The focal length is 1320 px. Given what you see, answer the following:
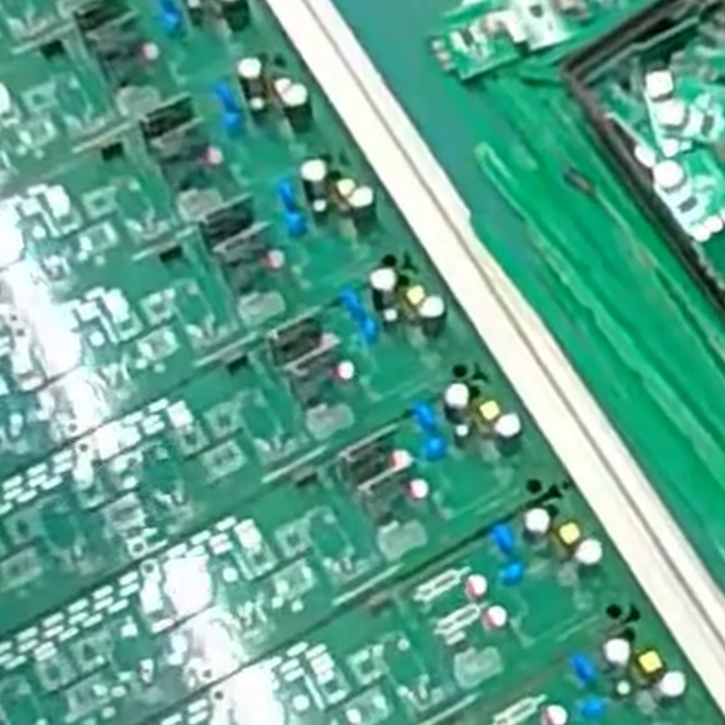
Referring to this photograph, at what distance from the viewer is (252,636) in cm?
42.4

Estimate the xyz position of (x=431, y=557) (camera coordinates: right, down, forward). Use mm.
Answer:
(23, 64, 432)

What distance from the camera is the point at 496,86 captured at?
1.578 feet

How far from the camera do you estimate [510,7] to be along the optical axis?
489 millimetres

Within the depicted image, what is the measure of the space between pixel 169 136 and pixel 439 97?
0.315 feet

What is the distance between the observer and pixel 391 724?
411 millimetres

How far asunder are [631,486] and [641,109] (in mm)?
129

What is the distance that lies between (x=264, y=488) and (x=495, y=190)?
0.130 metres

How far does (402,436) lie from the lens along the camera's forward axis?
1.459 ft

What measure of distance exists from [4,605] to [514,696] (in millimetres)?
168

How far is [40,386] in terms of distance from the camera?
0.461 m

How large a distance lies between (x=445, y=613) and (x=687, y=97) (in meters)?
0.190

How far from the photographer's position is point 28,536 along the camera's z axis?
0.442m

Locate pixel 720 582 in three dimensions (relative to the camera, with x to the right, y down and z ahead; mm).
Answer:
(115, 71, 414)

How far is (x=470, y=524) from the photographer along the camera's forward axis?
17.16 inches

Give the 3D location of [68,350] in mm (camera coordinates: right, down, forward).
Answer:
(-101, -3, 467)

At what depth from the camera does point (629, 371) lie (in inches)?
17.21
